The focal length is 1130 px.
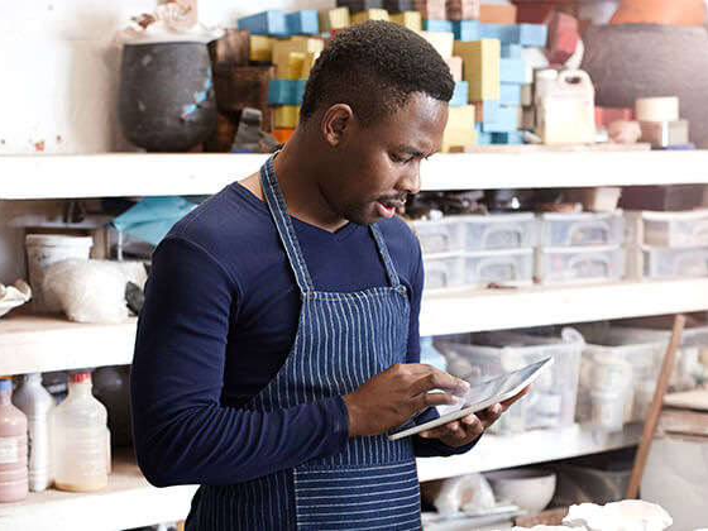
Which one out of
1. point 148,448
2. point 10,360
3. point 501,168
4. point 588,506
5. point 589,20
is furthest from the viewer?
point 589,20

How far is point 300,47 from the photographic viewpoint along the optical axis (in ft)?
9.99

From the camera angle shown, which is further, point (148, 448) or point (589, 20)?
point (589, 20)

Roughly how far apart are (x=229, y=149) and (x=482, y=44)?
777 mm

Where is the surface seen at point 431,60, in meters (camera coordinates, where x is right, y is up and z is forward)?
(0.11, 0.28, 1.54)

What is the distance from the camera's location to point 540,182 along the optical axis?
3323 millimetres

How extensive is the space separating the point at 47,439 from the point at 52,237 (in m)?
0.51

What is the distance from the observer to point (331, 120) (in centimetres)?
153

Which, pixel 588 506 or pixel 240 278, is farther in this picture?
pixel 588 506

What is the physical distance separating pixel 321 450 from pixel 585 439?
6.99ft

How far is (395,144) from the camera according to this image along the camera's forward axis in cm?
152

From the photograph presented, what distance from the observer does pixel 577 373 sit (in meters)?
3.42

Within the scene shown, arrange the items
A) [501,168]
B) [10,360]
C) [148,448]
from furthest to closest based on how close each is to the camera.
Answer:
[501,168]
[10,360]
[148,448]

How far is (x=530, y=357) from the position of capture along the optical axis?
3350 mm

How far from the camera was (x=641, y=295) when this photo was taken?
354 centimetres

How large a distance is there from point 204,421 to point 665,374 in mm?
2288

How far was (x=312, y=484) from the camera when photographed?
160cm

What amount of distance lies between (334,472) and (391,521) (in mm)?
120

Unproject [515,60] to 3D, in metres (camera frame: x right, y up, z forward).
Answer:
(0.48, 0.61, 3.38)

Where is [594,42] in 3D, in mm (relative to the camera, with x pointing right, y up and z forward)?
(804, 746, 3801)

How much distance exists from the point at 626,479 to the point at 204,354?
8.19 feet

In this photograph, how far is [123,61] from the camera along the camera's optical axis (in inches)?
117

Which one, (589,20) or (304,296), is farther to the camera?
(589,20)
